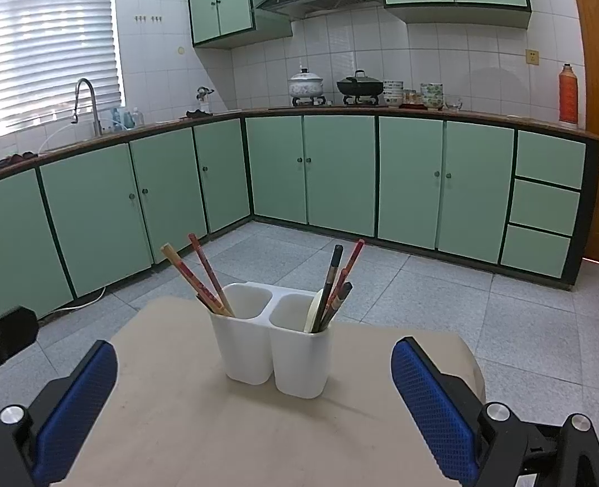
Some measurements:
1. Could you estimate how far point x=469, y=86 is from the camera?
179.4 centimeters, roughly.
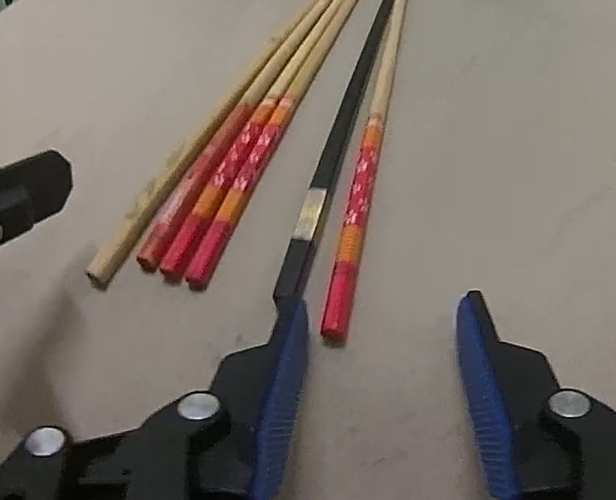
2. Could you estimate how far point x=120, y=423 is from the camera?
12.6 centimeters, roughly.
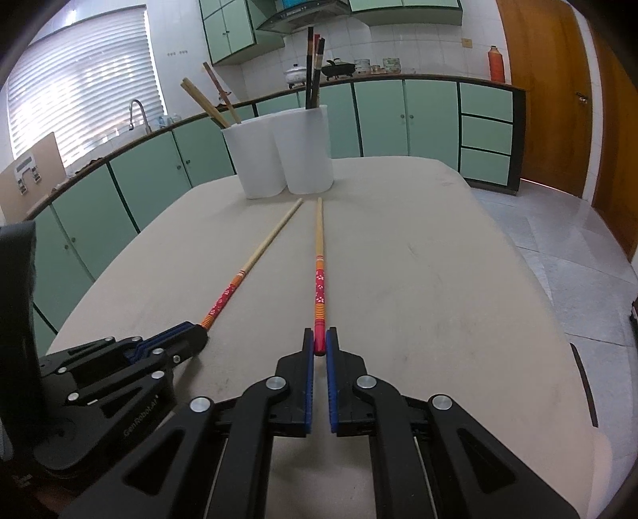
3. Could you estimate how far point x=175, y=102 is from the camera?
157.0 centimeters, roughly.
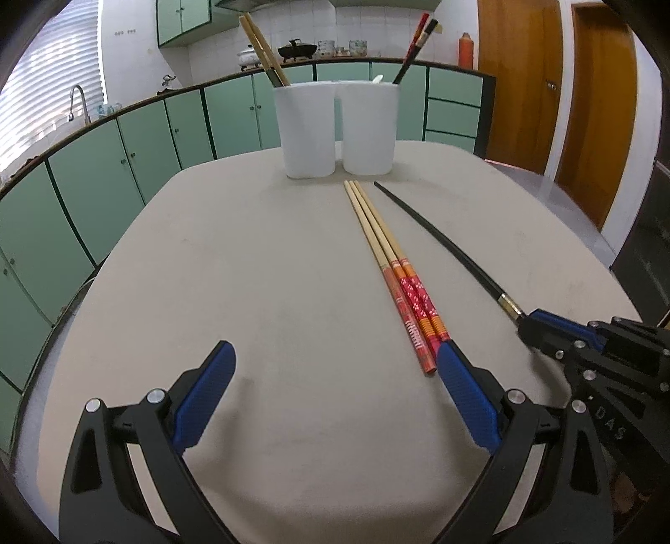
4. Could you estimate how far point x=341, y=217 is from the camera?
23.7 centimeters, roughly.
